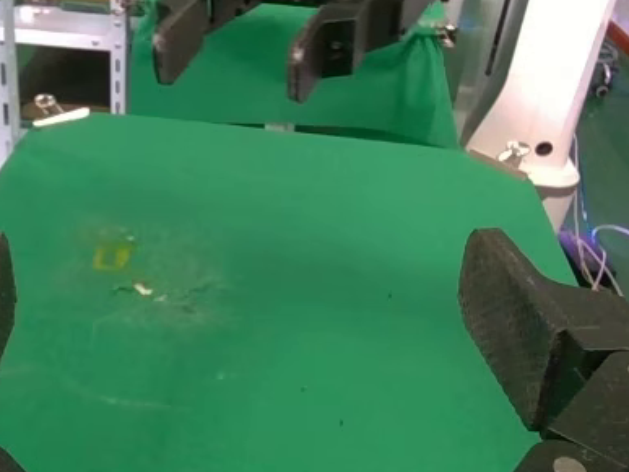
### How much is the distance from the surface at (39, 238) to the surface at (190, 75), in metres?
0.69

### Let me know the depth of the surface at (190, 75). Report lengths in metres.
1.24

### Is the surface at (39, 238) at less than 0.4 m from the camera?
No

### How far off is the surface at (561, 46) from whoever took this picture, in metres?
1.57

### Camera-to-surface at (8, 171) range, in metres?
0.68

